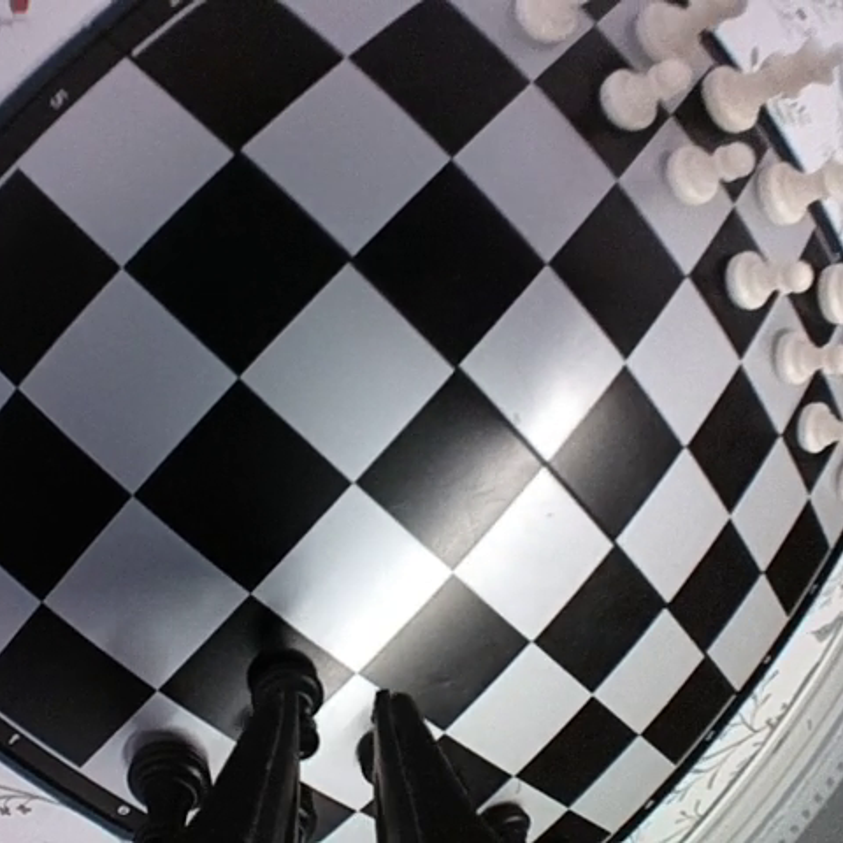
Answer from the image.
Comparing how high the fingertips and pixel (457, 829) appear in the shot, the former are higher.
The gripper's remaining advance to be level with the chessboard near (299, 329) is 5.0 centimetres.
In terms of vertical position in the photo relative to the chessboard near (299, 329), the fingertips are further down.
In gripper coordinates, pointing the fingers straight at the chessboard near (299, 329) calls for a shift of 0.8 centimetres left and 5.2 centimetres up.
